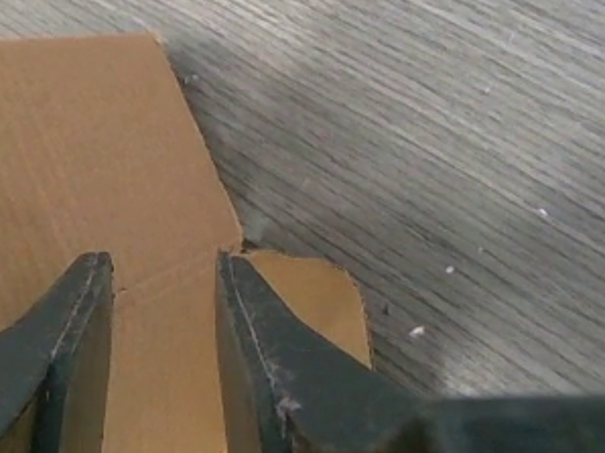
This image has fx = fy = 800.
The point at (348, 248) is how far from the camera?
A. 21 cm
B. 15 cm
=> A.
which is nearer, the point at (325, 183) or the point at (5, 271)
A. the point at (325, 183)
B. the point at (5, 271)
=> B.
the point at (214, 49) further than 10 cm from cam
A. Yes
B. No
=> A.
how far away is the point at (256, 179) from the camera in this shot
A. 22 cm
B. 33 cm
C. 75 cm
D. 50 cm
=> A.
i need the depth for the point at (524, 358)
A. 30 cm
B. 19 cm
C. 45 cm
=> B.
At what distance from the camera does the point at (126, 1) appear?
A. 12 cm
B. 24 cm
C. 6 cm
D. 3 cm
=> B.
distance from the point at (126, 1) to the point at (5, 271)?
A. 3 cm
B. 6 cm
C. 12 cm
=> C.
